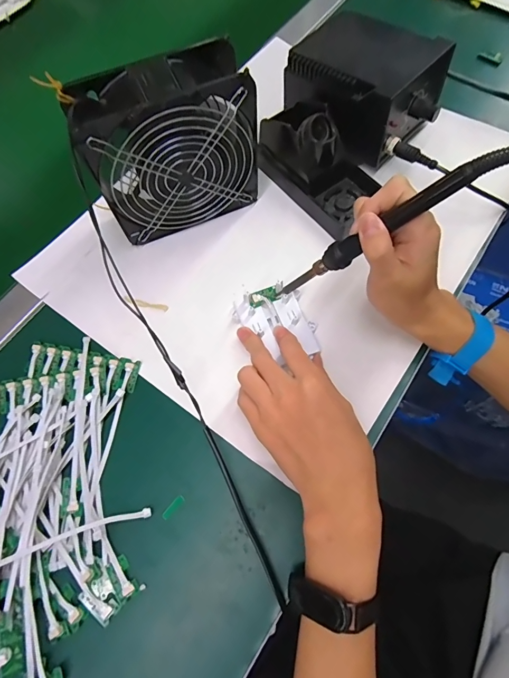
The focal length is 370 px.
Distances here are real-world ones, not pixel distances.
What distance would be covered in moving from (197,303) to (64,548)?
239 millimetres

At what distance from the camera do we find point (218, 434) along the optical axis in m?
0.328

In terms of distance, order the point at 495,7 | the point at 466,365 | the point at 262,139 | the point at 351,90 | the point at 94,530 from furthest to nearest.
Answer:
the point at 495,7
the point at 262,139
the point at 351,90
the point at 466,365
the point at 94,530

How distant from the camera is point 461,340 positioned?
325mm

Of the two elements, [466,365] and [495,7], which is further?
[495,7]

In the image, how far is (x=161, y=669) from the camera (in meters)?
0.272

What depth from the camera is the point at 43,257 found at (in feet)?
1.309

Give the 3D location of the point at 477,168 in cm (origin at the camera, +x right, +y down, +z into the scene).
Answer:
(13.4, -10.3, 22.5)

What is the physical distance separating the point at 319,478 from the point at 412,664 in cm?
23.5

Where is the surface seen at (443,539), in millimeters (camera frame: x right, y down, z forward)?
(213, 227, 421)

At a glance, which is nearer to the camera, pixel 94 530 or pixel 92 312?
pixel 94 530

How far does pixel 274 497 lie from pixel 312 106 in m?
0.390

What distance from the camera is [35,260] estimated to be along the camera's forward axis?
0.397 meters

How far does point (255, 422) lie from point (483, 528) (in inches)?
26.20

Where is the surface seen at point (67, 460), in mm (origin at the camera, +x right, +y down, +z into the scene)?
(-160, 104, 318)

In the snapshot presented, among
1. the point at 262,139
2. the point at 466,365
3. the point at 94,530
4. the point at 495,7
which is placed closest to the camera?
the point at 94,530

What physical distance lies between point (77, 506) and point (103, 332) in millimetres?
159

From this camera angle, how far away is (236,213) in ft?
1.397

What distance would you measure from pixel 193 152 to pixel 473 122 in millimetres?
355

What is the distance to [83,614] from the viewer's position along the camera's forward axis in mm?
280

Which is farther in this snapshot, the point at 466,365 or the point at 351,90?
the point at 351,90

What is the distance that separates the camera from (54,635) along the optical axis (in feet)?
0.891

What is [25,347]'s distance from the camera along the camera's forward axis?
1.194 feet
